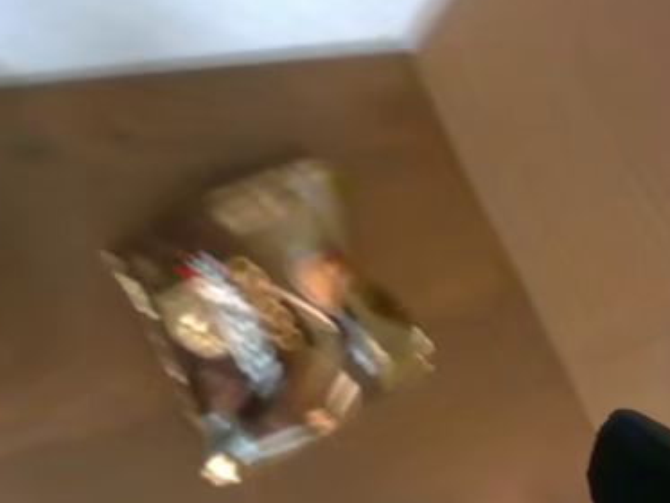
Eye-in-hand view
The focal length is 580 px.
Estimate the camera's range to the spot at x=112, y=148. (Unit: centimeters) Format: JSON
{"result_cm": 55.5}

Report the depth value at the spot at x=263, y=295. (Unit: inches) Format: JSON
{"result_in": 18.9}

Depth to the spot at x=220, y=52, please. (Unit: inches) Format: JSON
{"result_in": 25.2}

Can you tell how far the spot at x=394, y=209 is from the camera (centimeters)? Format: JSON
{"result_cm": 64.5}

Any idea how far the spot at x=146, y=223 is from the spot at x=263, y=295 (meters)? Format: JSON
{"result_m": 0.145}

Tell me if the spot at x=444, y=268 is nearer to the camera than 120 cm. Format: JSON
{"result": true}

